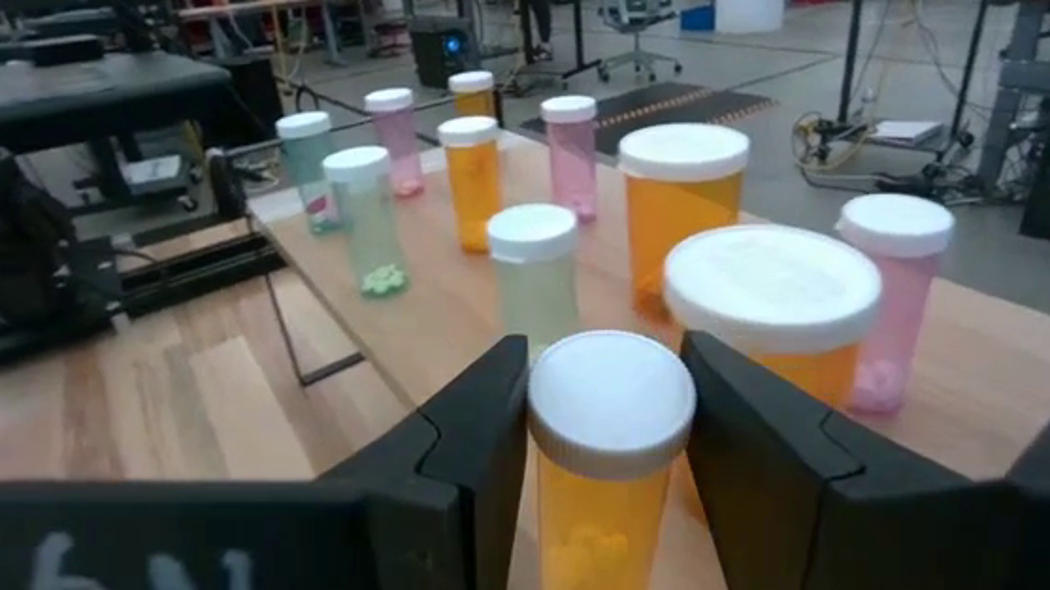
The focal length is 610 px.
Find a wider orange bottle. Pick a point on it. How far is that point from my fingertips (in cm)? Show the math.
Where the fingertips would meet: pixel (604, 358), depth: about 10.9 cm
Wider orange bottle: pixel (771, 319), depth: about 12.3 cm
Ahead = object depth - fingertip depth = 12.3 - 10.9 = 1.4 cm
Right of the fingertips: about 3.5 cm
Down from the fingertips: about -0.5 cm
Distance = sqrt(ahead^2 + right^2 + down^2) = sqrt(1.4^2 + 3.5^2 + (-0.5)^2) = 3.8 cm
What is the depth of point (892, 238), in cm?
15.8
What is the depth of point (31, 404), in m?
0.465
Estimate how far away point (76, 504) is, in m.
0.034
